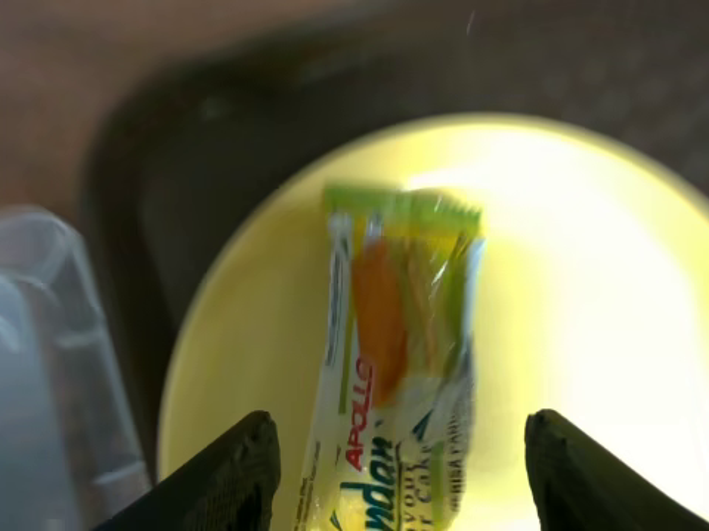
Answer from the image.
Point (135, 338) lies at roughly 6.4 in from the camera.
Point (18, 453) lies at roughly 6.1 in from the camera.
Point (281, 151) lies at roughly 7.1 in from the camera.
Point (399, 397) lies at roughly 5.6 in from the camera.
Point (316, 410) lies at roughly 5.9 in from the camera.
Point (169, 224) lies at roughly 7.0 in from the camera.
Point (61, 382) appears at a camera distance of 6.4 in.
Point (169, 224) and point (399, 397) sit about 4.0 in from each other.
